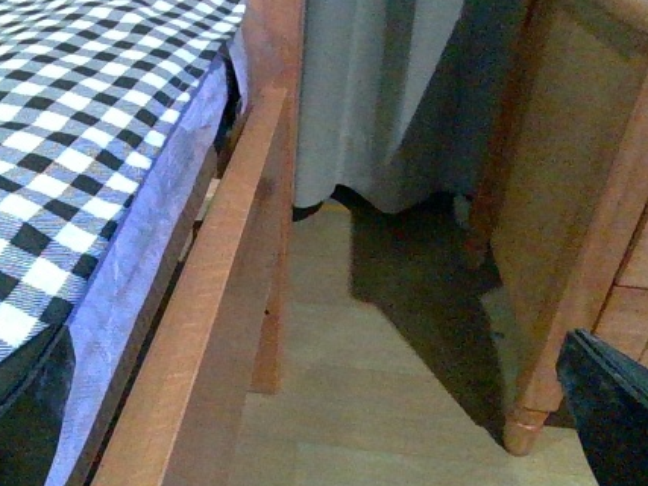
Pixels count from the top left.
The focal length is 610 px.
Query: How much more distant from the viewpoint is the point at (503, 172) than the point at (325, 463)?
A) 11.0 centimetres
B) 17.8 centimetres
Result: B
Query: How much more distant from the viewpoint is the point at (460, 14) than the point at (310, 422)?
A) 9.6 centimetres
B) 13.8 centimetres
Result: B
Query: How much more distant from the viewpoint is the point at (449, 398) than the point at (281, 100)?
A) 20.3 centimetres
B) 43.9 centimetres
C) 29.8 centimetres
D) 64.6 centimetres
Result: C
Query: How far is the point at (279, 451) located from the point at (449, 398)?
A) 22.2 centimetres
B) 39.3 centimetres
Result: A
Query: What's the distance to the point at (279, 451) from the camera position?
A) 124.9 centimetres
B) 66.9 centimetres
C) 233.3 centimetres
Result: B
